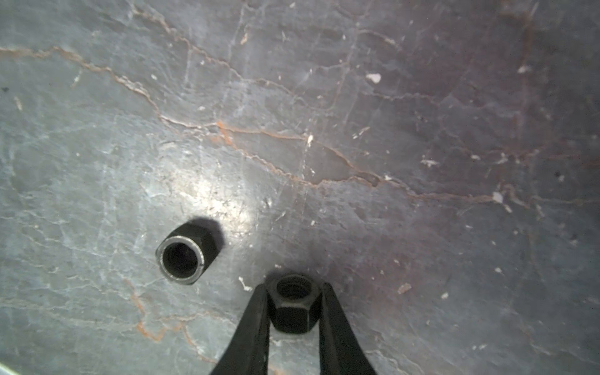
A grasp on the black nut near <292, 322> requires a jaw opening of about 0.020 metres.
